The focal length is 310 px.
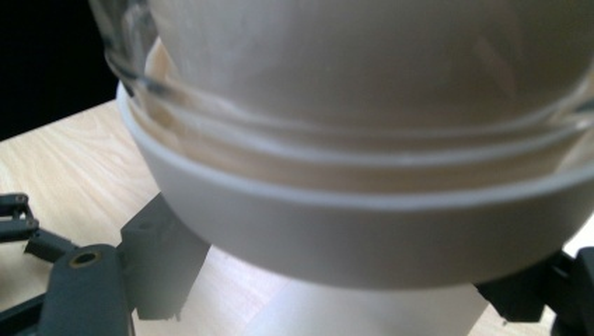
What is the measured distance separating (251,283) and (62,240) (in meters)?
0.147

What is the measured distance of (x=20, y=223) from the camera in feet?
0.718

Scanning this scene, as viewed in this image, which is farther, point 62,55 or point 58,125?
point 62,55

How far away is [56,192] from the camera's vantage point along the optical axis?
323 mm

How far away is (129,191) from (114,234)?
0.062 meters

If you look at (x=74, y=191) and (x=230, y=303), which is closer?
(x=230, y=303)

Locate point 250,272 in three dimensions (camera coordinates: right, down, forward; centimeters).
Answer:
(-3.5, 8.0, 23.6)

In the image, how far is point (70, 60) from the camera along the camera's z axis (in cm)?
65.6

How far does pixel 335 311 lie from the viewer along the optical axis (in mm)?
198

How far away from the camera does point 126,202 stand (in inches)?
12.06

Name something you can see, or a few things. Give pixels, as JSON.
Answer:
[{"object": "white cup", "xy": [371, 237]}]

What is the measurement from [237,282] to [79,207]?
194 millimetres

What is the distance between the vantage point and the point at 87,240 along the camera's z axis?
26.8 cm

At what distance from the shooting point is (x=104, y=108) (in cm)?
48.7

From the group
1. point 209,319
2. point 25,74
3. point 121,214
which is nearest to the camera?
point 209,319

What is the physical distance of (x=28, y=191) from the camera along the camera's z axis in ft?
1.069

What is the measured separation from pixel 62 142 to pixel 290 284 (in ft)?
1.267

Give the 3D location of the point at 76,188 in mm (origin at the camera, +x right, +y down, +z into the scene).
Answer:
(-238, 21, 327)
